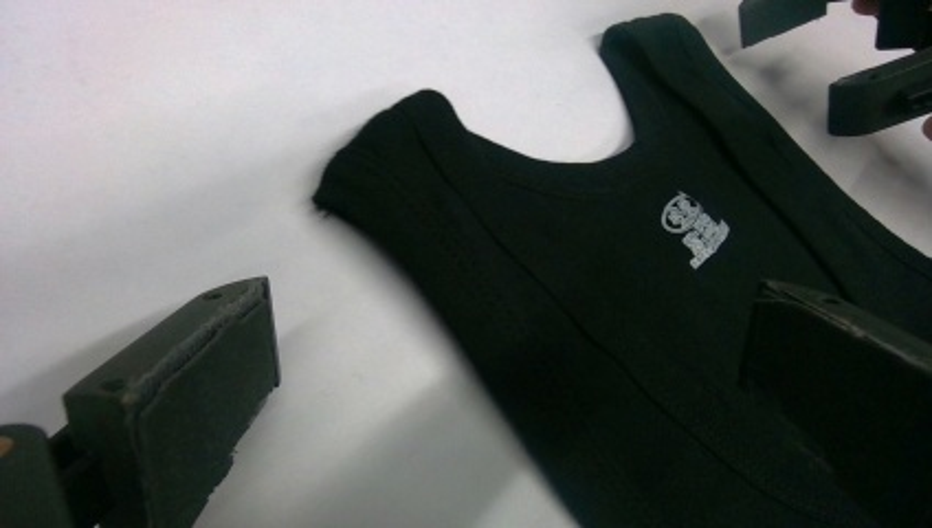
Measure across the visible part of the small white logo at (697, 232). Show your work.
Real size ~ 2.4 cm
Edge pixels: (667, 202), (715, 251)
Size in pixels = sqrt((715 - 667)**2 + (251 - 202)**2) = 69 px
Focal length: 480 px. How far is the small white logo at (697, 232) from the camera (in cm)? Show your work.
Distance = focal length * real size / size in pixels = 480 * 2.4 / 69 = 16.7 cm
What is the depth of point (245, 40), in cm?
14.3
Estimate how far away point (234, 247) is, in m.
0.11
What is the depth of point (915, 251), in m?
0.22
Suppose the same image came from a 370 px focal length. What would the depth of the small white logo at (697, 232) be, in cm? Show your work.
Distance = focal length * real size / size in pixels = 370 * 2.4 / 69 = 12.9 cm
